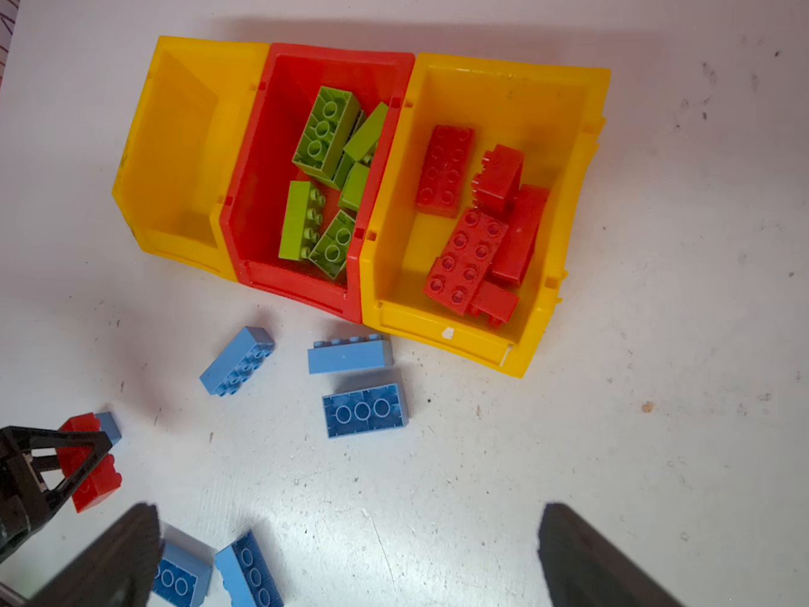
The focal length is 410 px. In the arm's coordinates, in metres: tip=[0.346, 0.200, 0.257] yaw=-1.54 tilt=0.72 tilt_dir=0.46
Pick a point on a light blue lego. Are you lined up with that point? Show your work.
Light blue lego: at (361, 352)
Going straight down, the gripper lands at: (448, 416)
Offset right in the image ≈ -0.061 m
Offset up in the image ≈ 0.047 m
Image right, in the arm's axes = (cos(yaw), sin(yaw)) = (cos(-1.54), sin(-1.54)) = (0.031, -1.000)
Image up, in the arm's axes = (-sin(yaw), cos(yaw)) = (1.000, 0.031)
Move = offset right × image right + offset up × image up = -0.061 × (0.031, -1.000) + 0.047 × (1.000, 0.031) = (0.045, 0.062) m
New position = tip + move = (0.346, 0.200) + (0.045, 0.062) = (0.391, 0.262) m
Length of the move = √(0.045² + 0.062²) = 0.077 m
Lined up (within 0.02 m)? 0.077 ≥ 0.02, so no
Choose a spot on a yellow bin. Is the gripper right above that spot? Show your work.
Yellow bin: at (530, 109)
Going straight down, the gripper lands at: (448, 416)
Offset right in the image ≈ 0.071 m
Offset up in the image ≈ 0.197 m
Image right, in the arm's axes = (cos(yaw), sin(yaw)) = (cos(-1.54), sin(-1.54)) = (0.031, -1.000)
Image up, in the arm's axes = (-sin(yaw), cos(yaw)) = (1.000, 0.031)
Move = offset right × image right + offset up × image up = 0.071 × (0.031, -1.000) + 0.197 × (1.000, 0.031) = (0.199, -0.065) m
New position = tip + move = (0.346, 0.200) + (0.199, -0.065) = (0.545, 0.135) m
Length of the move = √(0.199² + (-0.065)²) = 0.209 m
Lined up (within 0.02 m)? 0.209 ≥ 0.02, so no
